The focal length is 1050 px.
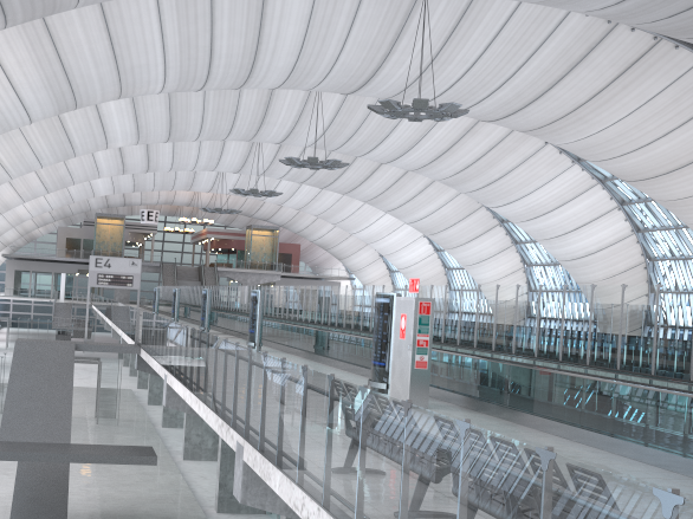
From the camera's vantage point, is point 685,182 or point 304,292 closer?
point 304,292

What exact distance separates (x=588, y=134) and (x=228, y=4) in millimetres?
19586

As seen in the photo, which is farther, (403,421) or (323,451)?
(323,451)

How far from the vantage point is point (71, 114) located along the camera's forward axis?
59517 millimetres

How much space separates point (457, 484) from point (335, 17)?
39750 mm

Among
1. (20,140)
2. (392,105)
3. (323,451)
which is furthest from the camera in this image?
(20,140)

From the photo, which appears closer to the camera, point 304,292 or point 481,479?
point 481,479

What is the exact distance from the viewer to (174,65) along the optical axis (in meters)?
45.3

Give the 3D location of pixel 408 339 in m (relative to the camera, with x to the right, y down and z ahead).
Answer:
(1.02, 1.33, 17.39)

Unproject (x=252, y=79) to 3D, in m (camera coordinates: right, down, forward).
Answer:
(-4.35, -8.27, 48.51)

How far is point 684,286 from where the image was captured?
48.7ft

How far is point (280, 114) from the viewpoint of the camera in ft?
209

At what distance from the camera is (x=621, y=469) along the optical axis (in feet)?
38.4

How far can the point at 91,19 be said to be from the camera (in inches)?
1610

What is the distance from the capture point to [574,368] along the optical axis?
17.2 metres

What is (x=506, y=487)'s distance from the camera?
4977mm

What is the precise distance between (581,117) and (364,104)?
16.2 m

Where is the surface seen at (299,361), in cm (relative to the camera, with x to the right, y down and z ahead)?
(-127, 276, 2834)

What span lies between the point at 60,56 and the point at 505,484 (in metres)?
40.2

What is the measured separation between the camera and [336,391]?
8153mm

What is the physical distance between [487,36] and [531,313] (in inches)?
1104

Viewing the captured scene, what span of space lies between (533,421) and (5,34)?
31.3 m

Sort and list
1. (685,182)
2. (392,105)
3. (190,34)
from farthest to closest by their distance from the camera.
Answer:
(685,182)
(190,34)
(392,105)
